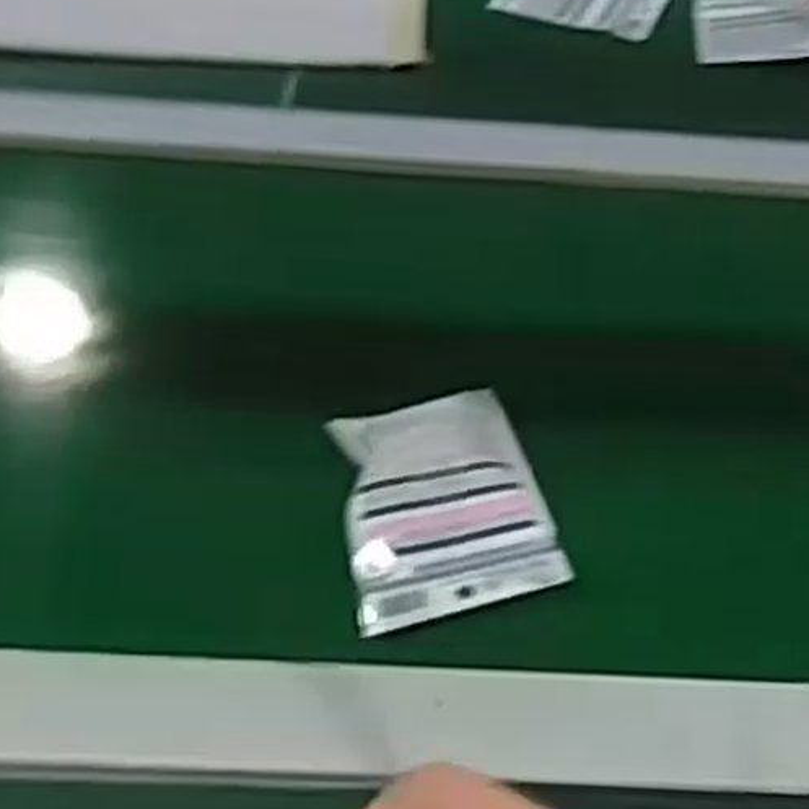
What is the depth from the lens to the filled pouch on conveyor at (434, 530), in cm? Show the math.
Opposite edges: (349, 573), (553, 516)
Actual size across the view ≈ 10.8 cm
Size in the image = √((553 − 349)² + (573 − 516)²) = 212 px
Focal length ≈ 1220 px
Depth = focal length × actual size ÷ size in the image = 1220 × 10.8 ÷ 212 = 62.2 cm
